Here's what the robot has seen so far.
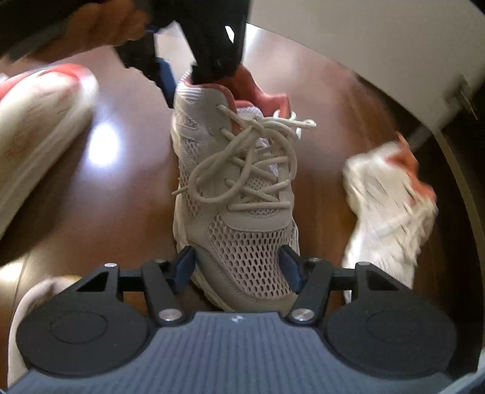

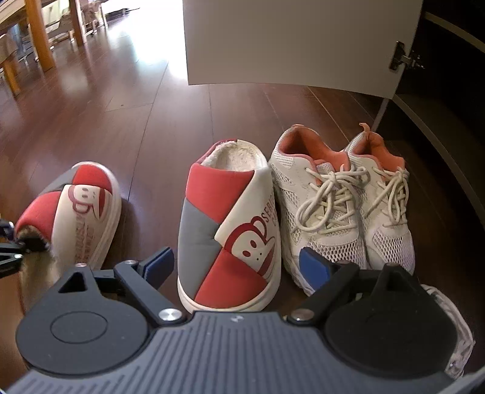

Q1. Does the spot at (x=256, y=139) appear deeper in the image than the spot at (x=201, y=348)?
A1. yes

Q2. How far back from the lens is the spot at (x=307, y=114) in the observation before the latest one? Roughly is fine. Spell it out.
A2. thirteen inches

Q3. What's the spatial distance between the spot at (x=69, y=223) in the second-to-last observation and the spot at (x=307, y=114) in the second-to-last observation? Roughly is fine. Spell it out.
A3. fourteen inches

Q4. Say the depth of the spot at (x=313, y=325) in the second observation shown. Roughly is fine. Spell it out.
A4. two inches

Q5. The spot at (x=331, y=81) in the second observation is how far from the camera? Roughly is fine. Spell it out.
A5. twelve inches

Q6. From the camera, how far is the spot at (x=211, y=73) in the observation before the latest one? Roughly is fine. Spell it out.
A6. five inches

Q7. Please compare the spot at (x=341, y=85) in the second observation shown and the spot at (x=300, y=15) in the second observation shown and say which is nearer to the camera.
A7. the spot at (x=300, y=15) in the second observation shown

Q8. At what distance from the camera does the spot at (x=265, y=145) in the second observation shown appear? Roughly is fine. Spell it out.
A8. seventeen inches

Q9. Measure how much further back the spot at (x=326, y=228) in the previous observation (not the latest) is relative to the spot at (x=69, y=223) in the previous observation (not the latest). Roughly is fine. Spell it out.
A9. three inches

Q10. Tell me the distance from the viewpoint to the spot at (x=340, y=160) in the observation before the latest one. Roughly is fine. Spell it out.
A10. twelve inches

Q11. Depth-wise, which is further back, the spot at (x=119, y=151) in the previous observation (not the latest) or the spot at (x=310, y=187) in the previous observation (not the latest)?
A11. the spot at (x=310, y=187) in the previous observation (not the latest)

